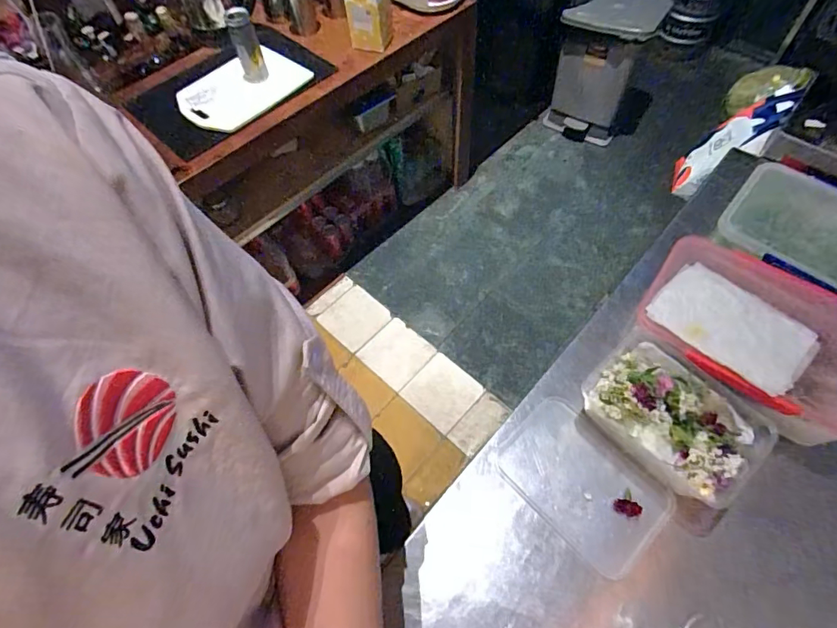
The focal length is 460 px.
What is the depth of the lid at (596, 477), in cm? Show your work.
Edge pixels: (515, 428), (648, 545)
Actual size ≈ 20.1 cm
Apparent size = sqrt((648 - 515)^2 + (545 - 428)^2) = 177 px
Depth = focal length * actual size / apparent size = 460 * 20.1 / 177 = 52.2 cm
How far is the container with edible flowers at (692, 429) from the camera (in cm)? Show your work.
Edge pixels: (599, 365), (750, 478)
Actual size ≈ 21.2 cm
Apparent size = sqrt((750 - 599)^2 + (478 - 365)^2) = 189 px
Depth = focal length * actual size / apparent size = 460 * 21.2 / 189 = 51.6 cm
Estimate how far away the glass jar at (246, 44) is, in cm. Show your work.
Edge pixels: (233, 6), (258, 82)
Actual size ≈ 18.6 cm
Apparent size = sqrt((258 - 233)^2 + (82 - 6)^2) = 80 px
Depth = focal length * actual size / apparent size = 460 * 18.6 / 80 = 107.0 cm
